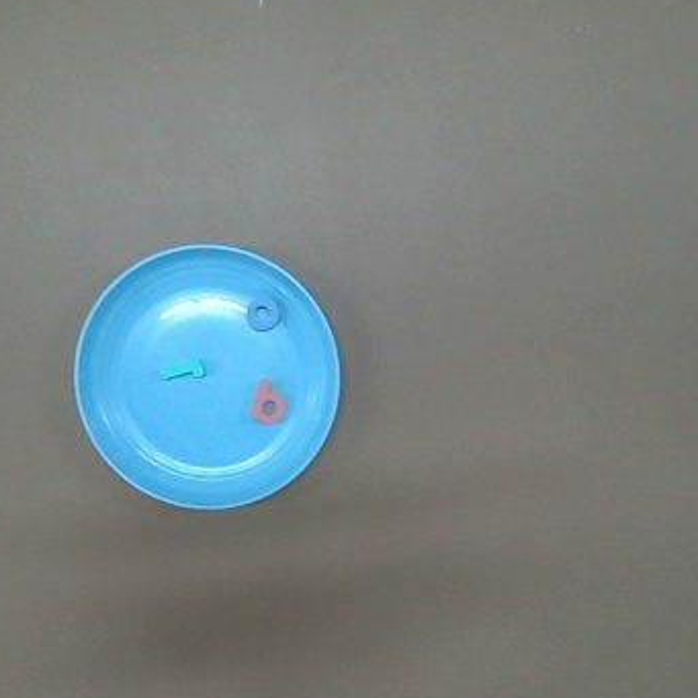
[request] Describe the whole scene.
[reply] A round blue plate sits left of centre on a plain grey-brown surface. Three small letter-shaped pieces lie on it: a blue ring like an 'o', a green hooked piece like a 'j', and a pinkish-red one like a 'b'. The rest of the surface is mostly bare.
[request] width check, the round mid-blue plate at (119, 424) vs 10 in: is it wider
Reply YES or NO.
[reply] NO.
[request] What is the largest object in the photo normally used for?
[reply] It is a plate, normally used for serving or holding food.
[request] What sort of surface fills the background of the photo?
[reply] A plain grey-brown surface
